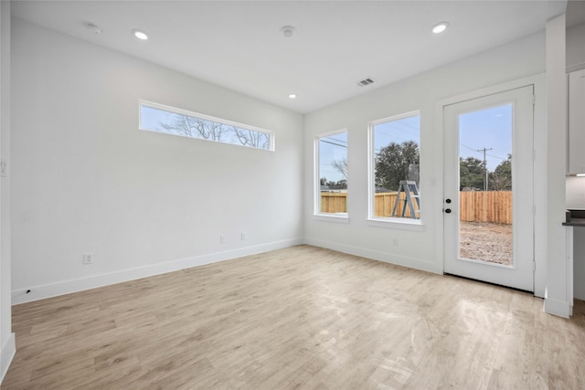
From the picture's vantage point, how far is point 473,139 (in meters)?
3.18

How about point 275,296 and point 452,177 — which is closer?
point 275,296

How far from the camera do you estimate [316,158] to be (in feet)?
17.8

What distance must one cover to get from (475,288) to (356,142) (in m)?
2.84

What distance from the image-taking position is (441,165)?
342 centimetres

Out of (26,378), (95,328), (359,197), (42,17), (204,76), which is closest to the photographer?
(26,378)

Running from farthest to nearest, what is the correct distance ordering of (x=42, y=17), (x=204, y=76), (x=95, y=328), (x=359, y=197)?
1. (x=359, y=197)
2. (x=204, y=76)
3. (x=42, y=17)
4. (x=95, y=328)

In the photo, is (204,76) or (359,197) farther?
(359,197)

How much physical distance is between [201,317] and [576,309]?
3.68 m

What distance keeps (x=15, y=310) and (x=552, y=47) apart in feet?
19.1

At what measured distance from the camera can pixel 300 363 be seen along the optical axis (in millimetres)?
1657

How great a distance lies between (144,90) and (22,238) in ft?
7.30

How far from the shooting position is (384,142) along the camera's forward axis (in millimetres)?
4227

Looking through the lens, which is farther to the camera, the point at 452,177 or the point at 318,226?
the point at 318,226

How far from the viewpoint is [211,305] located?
2539 mm

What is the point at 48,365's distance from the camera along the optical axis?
5.41 ft

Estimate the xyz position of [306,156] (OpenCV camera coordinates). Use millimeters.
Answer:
(323, -875, 5516)

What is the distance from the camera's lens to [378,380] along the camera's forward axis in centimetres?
150

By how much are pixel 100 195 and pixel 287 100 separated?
3416 millimetres

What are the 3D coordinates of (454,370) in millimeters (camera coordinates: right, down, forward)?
(1067, 1154, 1591)

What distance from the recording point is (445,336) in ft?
6.43

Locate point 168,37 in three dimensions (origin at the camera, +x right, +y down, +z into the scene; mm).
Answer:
(-1451, -1842, 2836)

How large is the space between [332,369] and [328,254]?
2.99 m
